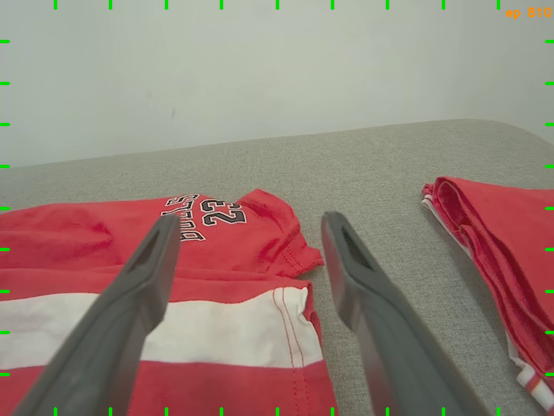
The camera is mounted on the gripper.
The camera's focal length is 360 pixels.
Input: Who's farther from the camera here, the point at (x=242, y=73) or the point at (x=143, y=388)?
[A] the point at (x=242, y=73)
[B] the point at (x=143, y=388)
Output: [A]
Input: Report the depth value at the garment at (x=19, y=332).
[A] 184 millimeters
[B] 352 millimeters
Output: [A]
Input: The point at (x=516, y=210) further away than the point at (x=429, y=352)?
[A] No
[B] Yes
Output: [B]
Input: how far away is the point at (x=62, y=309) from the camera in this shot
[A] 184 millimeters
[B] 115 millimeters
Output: [A]
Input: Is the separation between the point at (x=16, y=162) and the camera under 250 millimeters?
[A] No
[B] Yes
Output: [A]
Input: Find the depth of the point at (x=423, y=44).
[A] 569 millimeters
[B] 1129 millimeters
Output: [A]
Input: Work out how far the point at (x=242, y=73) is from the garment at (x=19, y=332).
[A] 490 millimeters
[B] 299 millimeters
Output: [A]
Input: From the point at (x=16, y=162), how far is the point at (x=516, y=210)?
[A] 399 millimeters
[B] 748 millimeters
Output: [B]
